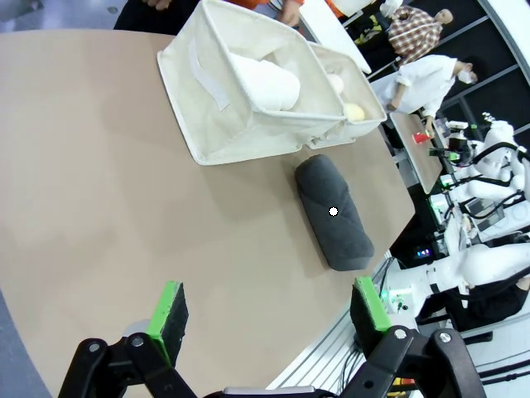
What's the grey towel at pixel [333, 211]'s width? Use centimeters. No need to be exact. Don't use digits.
Nine centimetres.

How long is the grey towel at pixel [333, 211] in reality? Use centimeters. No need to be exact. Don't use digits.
Twenty-two centimetres.

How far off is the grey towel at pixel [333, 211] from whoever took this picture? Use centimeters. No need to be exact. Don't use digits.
Fifty-one centimetres.

